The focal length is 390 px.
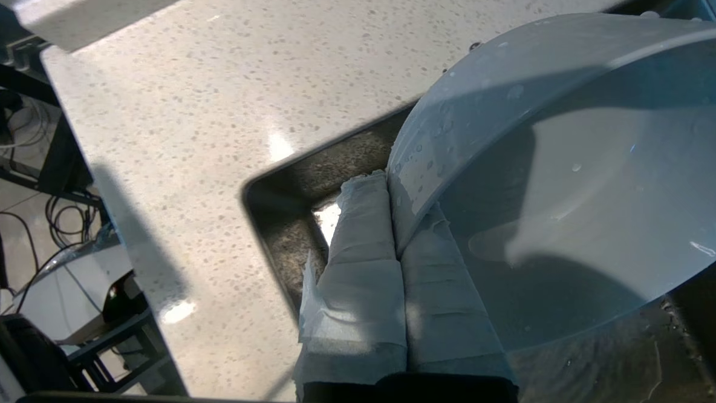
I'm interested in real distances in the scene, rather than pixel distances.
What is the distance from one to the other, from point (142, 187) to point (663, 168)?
33.6 cm

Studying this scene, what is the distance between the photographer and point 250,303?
30.5 centimetres

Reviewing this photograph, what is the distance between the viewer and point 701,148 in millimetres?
138

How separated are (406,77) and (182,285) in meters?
0.24

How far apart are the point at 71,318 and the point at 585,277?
1178mm

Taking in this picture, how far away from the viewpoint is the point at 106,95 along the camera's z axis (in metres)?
0.32

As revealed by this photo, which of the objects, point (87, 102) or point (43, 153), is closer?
point (87, 102)

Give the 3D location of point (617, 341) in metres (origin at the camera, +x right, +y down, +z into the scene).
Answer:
(0.349, 0.189, 0.523)

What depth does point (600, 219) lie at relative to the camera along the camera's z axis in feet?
0.54

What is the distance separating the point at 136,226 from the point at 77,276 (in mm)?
868

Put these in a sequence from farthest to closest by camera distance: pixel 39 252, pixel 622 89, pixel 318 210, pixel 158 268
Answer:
1. pixel 39 252
2. pixel 318 210
3. pixel 158 268
4. pixel 622 89

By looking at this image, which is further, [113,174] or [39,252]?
[39,252]

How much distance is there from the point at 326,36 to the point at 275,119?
0.08 meters

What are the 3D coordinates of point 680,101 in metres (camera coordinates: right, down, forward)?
(0.109, -0.034, 0.133)

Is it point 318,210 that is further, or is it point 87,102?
point 318,210

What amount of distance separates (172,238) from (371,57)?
0.21m

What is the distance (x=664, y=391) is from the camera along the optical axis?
52.0 centimetres

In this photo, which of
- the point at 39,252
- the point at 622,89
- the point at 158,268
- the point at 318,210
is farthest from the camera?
the point at 39,252

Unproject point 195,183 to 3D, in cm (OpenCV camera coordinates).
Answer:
(-13.2, -1.4, 31.4)

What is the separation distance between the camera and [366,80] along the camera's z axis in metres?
0.31

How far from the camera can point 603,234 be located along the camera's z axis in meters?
0.16

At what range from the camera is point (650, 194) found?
0.15 metres

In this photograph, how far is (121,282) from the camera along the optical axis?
972 mm
